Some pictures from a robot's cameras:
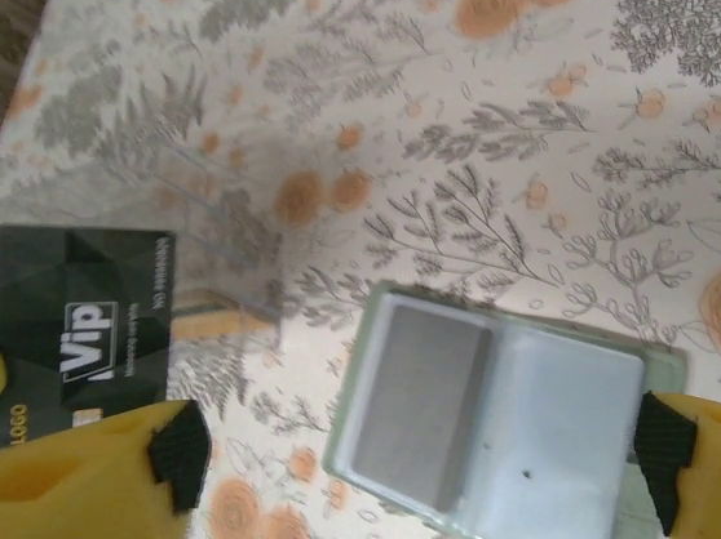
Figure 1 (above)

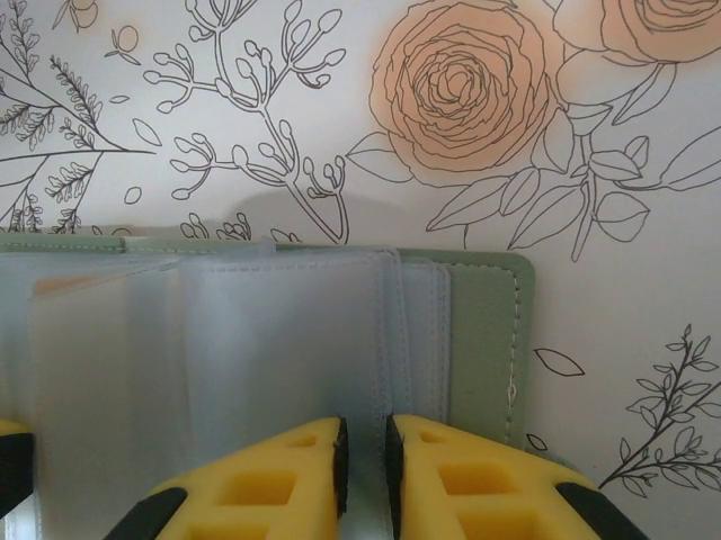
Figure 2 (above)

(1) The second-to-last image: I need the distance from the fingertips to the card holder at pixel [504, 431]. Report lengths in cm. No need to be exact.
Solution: approximately 15 cm
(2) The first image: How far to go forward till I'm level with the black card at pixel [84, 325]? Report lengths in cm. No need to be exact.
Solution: approximately 8 cm
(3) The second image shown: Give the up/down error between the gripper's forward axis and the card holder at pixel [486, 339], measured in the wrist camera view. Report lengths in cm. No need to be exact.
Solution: up: 2 cm
